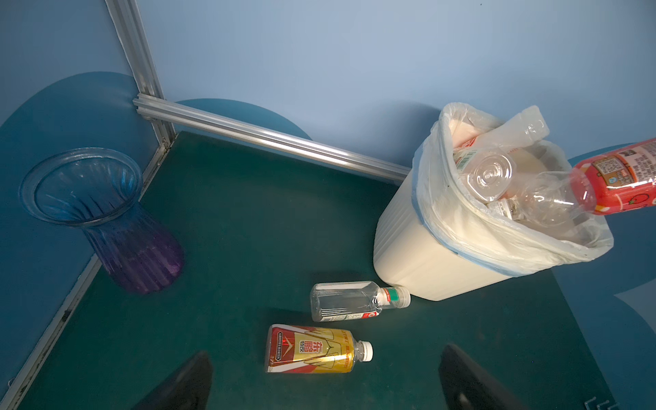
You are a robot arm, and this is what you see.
- lateral gap from the fingertips to the vase seen at x=103, y=219: left: 24.1 cm
- the vase seen at x=103, y=219 forward distance from tips along the gripper's pointing direction: 16.9 cm
